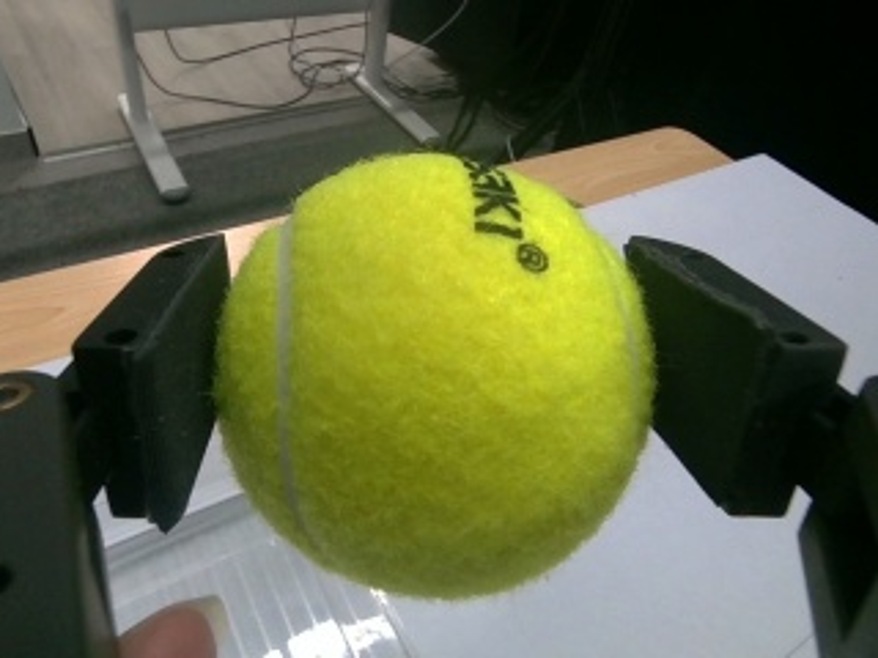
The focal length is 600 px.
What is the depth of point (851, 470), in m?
0.072
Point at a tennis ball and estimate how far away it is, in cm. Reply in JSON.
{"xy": [432, 390], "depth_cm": 7.5}
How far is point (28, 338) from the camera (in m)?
0.361
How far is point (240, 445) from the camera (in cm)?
9.0
